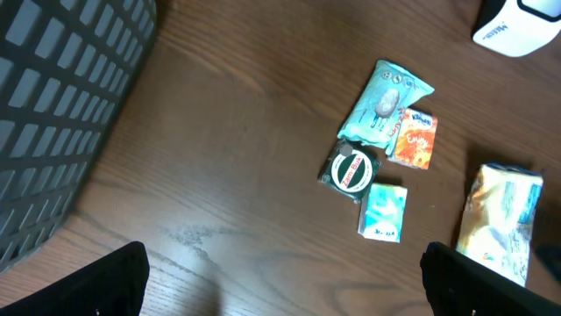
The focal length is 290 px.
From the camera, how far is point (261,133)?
That's 38.7 centimeters.
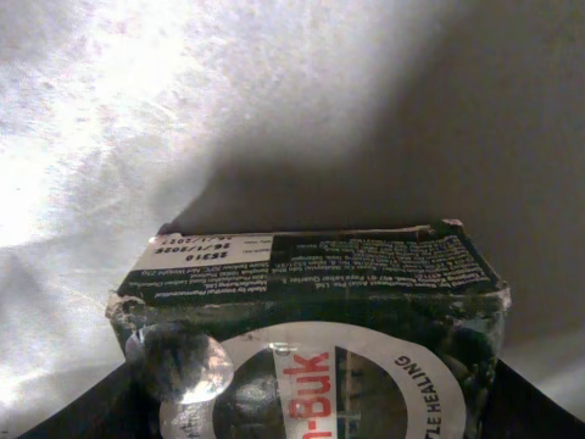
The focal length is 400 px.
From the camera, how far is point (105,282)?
That's 8.9 centimeters.
